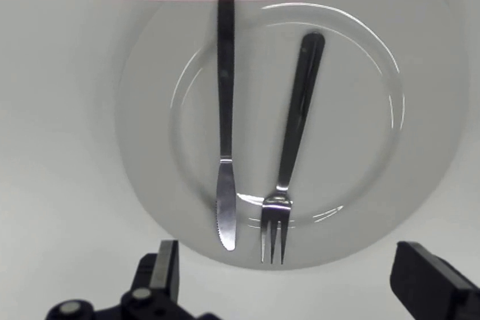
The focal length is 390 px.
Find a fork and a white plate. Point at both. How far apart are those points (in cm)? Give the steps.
Fork: pixel (277, 204), depth ≈ 34.2 cm
White plate: pixel (391, 92), depth ≈ 29.3 cm
Offset across the image ≈ 11.3 cm
Depth offset = 34.2 − 29.3 = 4.9 cm
Distance = √(offset across the image² + depth offset²) = √(11.3² + 4.9²) = 12.3 cm
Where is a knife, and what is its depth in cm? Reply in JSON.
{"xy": [226, 82], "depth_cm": 27.8}
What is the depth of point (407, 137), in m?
0.305
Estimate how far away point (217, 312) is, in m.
0.430
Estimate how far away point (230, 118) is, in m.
0.296
